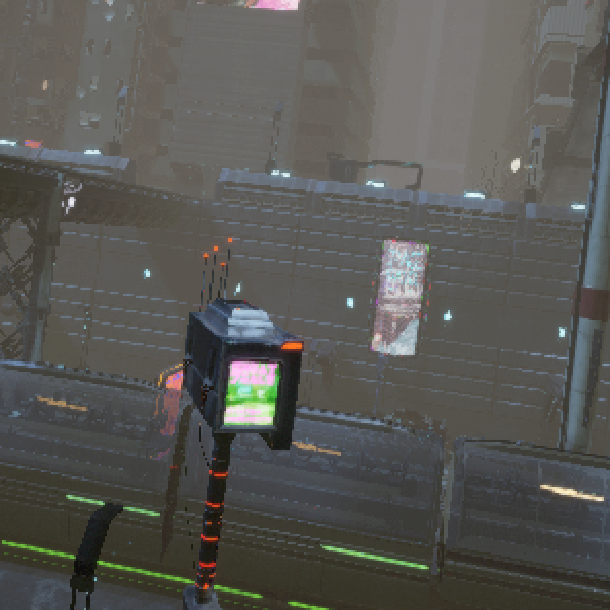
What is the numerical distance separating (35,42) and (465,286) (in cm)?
4251

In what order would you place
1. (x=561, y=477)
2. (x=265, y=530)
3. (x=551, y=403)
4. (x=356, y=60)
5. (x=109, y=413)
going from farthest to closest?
(x=356, y=60) → (x=551, y=403) → (x=561, y=477) → (x=109, y=413) → (x=265, y=530)

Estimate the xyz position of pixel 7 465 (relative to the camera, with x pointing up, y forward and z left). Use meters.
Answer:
(-5.01, 22.35, 9.59)

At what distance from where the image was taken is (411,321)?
3715 cm

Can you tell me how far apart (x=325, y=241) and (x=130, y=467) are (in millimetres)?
17655

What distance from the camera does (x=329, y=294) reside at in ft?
124

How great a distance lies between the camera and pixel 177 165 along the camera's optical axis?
1983 inches

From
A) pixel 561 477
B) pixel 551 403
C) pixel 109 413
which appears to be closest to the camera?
pixel 109 413

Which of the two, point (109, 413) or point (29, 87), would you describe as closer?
point (109, 413)

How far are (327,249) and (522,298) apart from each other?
11.2 meters

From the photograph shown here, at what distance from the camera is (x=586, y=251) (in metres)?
23.3

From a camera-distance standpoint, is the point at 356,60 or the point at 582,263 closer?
the point at 582,263

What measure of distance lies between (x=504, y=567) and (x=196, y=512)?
368 inches

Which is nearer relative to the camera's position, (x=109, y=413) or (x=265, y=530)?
(x=265, y=530)

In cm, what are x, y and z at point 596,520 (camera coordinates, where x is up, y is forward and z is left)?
(-615, 1972, -854)

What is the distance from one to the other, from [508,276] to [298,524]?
20881mm

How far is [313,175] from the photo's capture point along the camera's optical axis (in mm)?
51320

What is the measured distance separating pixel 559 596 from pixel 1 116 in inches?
2091

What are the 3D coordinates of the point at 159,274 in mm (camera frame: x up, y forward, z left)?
(2078, 39595, 8646)

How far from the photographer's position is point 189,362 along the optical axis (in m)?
10.8

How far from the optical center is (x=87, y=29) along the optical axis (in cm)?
5201

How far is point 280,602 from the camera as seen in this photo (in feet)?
72.7

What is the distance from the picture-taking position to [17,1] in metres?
52.9
